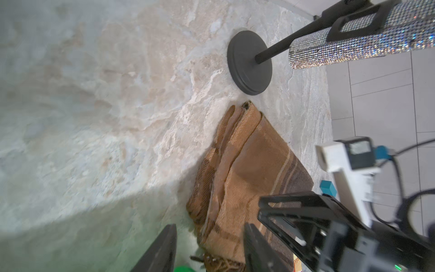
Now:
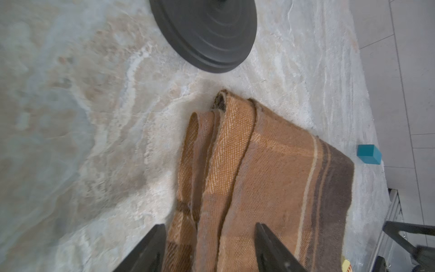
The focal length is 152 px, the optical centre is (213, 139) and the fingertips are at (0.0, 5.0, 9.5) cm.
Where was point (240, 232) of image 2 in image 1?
[239, 173]
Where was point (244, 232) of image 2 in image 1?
[241, 175]
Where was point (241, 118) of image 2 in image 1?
[254, 115]
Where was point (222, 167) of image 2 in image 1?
[239, 134]
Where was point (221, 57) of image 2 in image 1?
[250, 86]
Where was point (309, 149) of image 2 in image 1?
[285, 152]
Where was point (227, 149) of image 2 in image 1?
[244, 126]
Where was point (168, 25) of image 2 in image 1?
[232, 64]
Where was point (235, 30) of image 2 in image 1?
[260, 77]
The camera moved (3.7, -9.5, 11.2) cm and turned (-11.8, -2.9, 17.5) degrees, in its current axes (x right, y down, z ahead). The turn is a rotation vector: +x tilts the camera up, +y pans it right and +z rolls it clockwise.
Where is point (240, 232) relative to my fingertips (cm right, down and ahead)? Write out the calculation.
Match in image 1: (239, 173)
Lens distortion: small
Without the rotation = (239, 173) rotated by (11.8, 2.9, -17.5) degrees = (251, 131)
Shift in y = 131 − 232 = -101 px
Pixels from centre = 131 − 139 = -8 px
Depth = (focal length × move down − pixels from centre × move ahead) / shift = (152 × (-9.5) − (-8) × 11.2) / (-101) = (-1444 − (-89.6)) / (-101) = -1354.4 / (-101) = 13.4 cm
Right of the camera ≈ 2.4 cm
Down from the camera ≈ 7.7 cm
From the fingertips = (right, down, depth) − fingertips = (2.4, 7.7, 13.4) − (0.0, 5.0, 9.5) = (2.4, 2.7, 3.9) cm
Would the fingertips close on that exact spot? no
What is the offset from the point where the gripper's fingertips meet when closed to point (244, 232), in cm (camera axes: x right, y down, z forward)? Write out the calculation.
Match in image 1: (241, 175)
Lens distortion: small
Without the rotation = (241, 175) rotated by (11.8, 2.9, -17.5) degrees = (253, 133)
Shift in y = 133 − 232 = -99 px
Pixels from centre = 133 − 139 = -6 px
Depth = (focal length × move down − pixels from centre × move ahead) / shift = (152 × (-9.5) − (-6) × 11.2) / (-99) = (-1444 − (-67.2)) / (-99) = -1376.8 / (-99) = 13.9 cm
Right of the camera ≈ 2.8 cm
Down from the camera ≈ 8.0 cm
From the fingertips = (right, down, depth) − fingertips = (2.8, 8.0, 13.9) − (0.0, 5.0, 9.5) = (2.8, 3.0, 4.4) cm
Would the fingertips close on that exact spot? no
